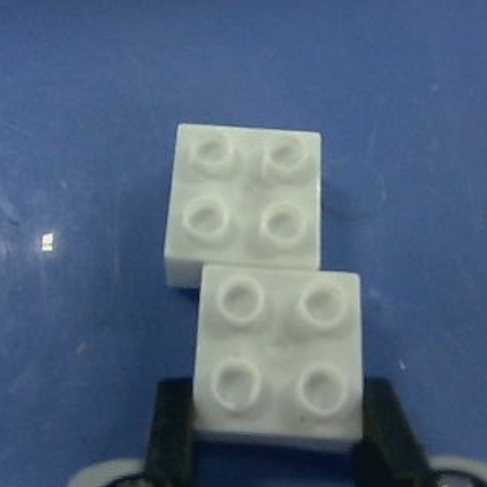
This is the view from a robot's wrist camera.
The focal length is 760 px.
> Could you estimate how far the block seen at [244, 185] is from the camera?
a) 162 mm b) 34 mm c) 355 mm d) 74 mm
a
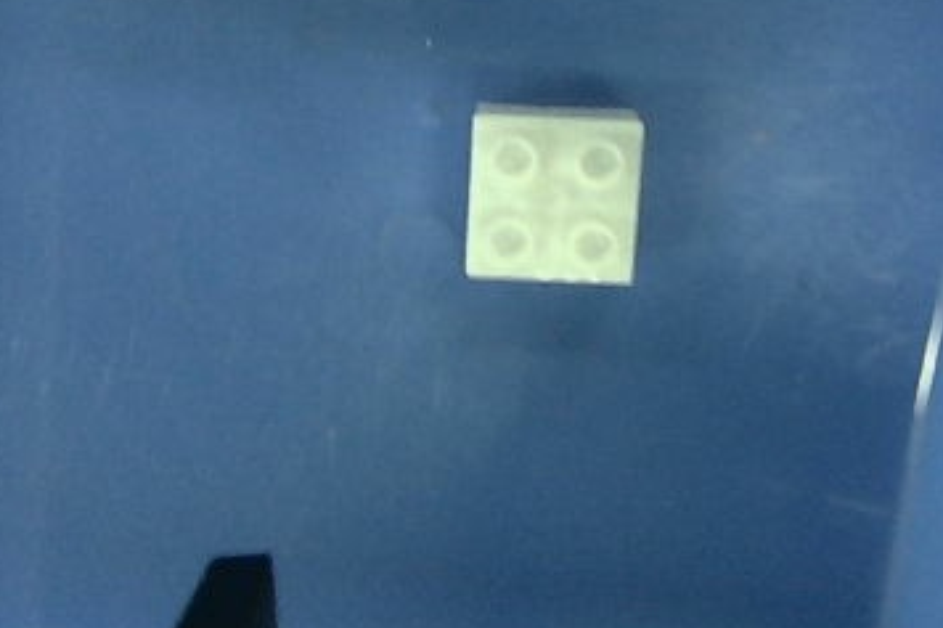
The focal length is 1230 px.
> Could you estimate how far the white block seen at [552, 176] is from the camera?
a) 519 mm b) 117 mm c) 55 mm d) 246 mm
d
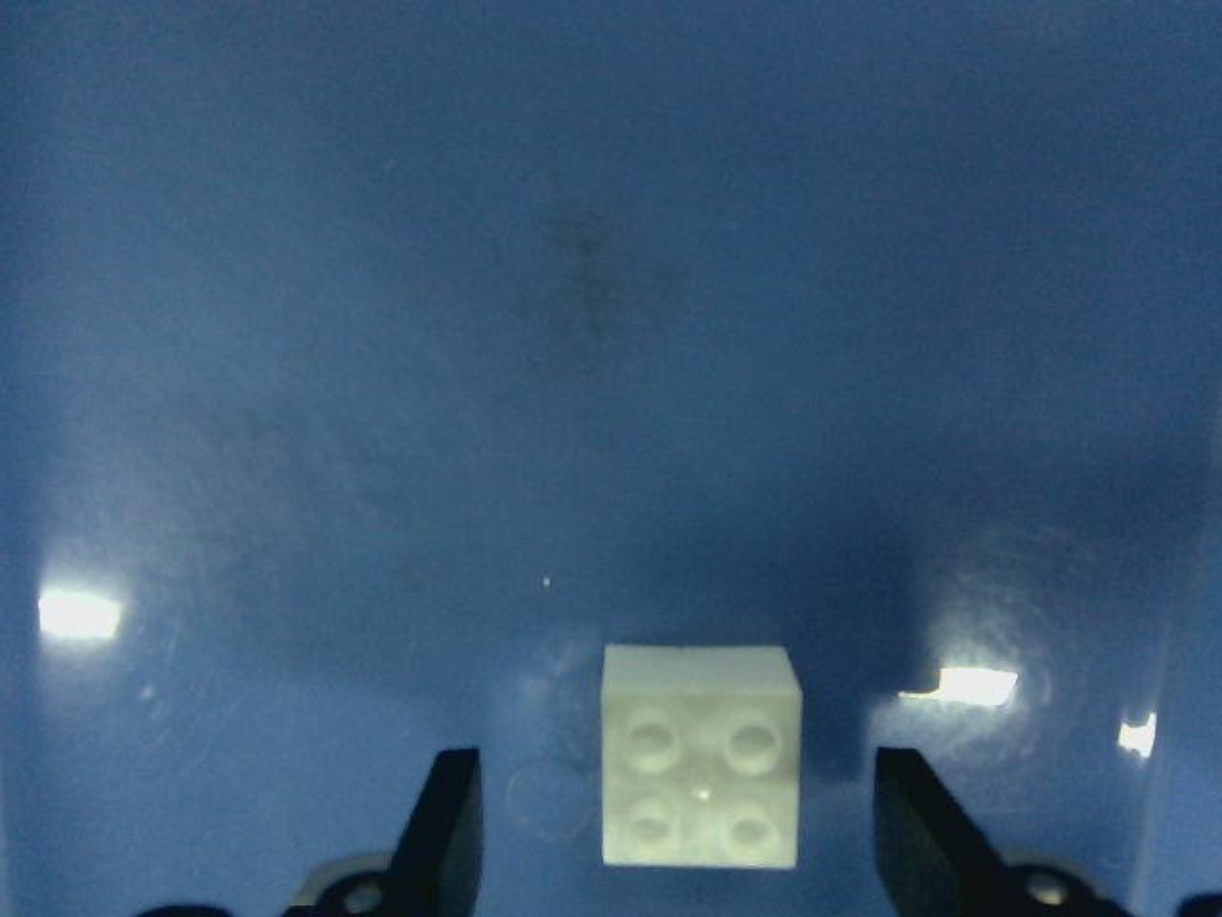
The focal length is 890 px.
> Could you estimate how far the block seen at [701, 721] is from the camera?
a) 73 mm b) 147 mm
b
